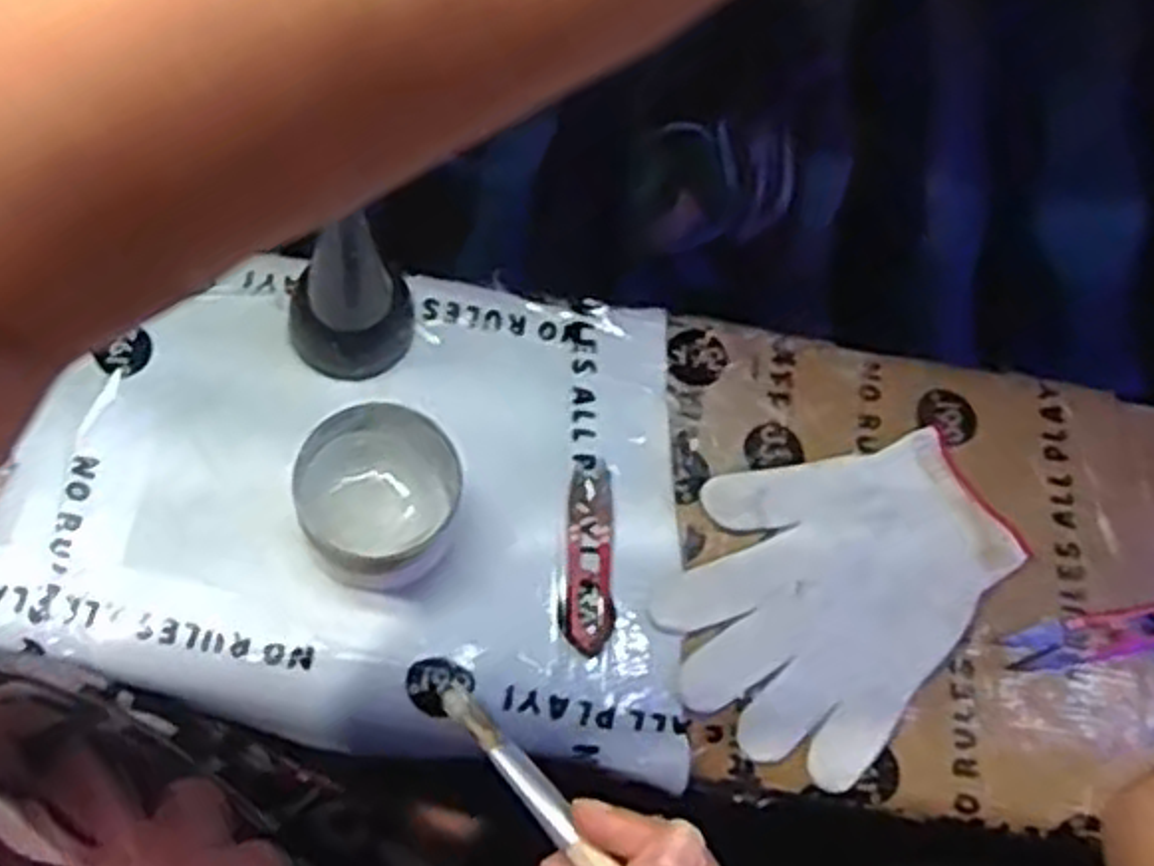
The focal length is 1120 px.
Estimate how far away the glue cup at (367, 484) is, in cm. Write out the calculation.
Endpoints: (378, 402), (378, 589)
Real size ≈ 9.6 cm
Size in pixels = 589 - 402 = 187 px
Depth = focal length · real size / size in pixels = 1120 · 9.6 / 187 = 57.5 cm
